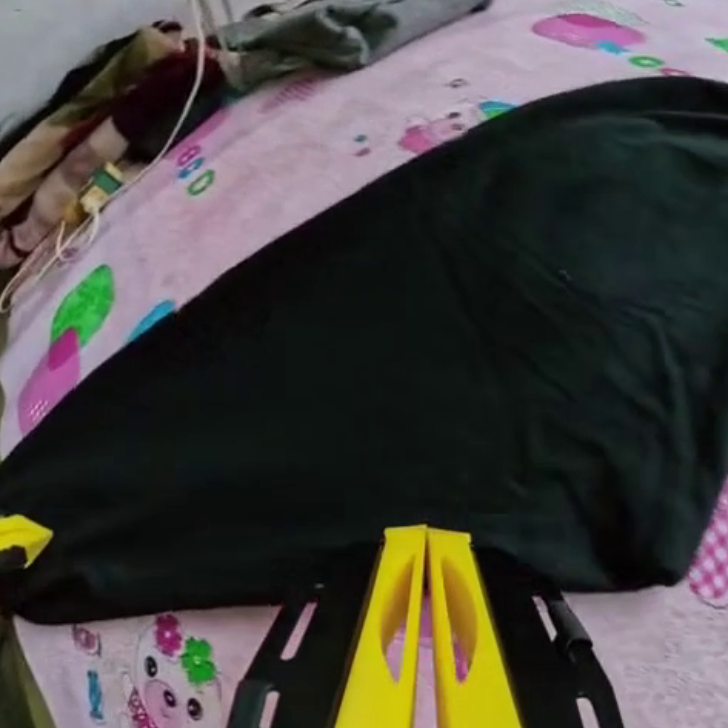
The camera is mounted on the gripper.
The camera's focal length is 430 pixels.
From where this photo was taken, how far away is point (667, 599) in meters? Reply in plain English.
Point (667, 599) lies at roughly 0.181 meters from the camera.
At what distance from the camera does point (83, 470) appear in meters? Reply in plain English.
Point (83, 470) lies at roughly 0.393 meters from the camera.
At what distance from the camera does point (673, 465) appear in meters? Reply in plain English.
Seen from the camera, point (673, 465) lies at a depth of 0.206 meters.
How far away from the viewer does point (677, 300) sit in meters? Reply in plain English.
From the look of it, point (677, 300) is 0.255 meters from the camera.
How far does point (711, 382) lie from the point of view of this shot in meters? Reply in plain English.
Measured from the camera, point (711, 382) is 0.221 meters away.
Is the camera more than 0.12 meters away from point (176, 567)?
yep
